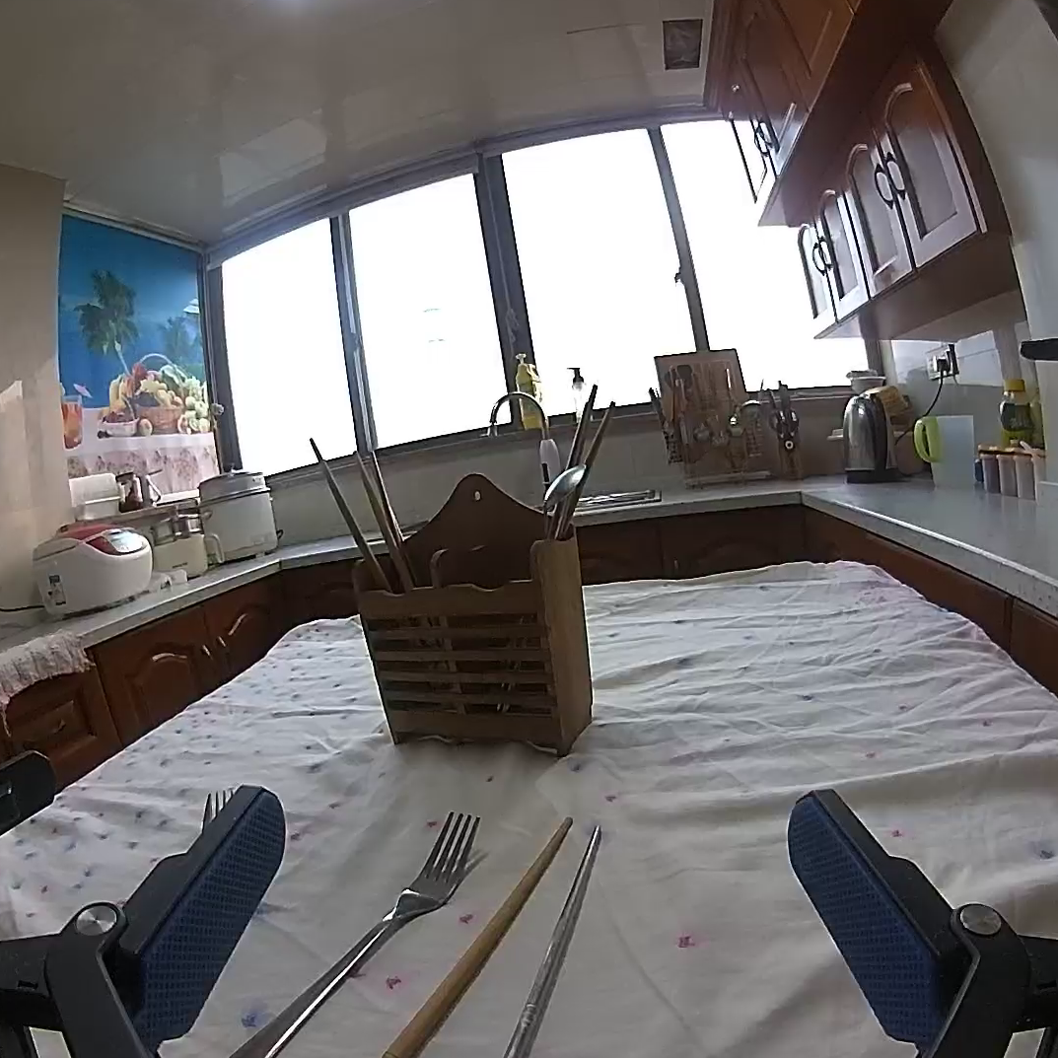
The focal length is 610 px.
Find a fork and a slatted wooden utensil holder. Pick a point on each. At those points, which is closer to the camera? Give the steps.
Fork: at (446, 866), depth ≈ 28.1 cm
Slatted wooden utensil holder: at (478, 652), depth ≈ 39.4 cm
Comparison: 28.1 < 39.4
Closer to the camera: fork
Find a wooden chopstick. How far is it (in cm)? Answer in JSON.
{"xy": [412, 1043], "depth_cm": 17.2}
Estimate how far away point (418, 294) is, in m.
2.099
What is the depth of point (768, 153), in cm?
126.3
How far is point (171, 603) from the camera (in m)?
1.219
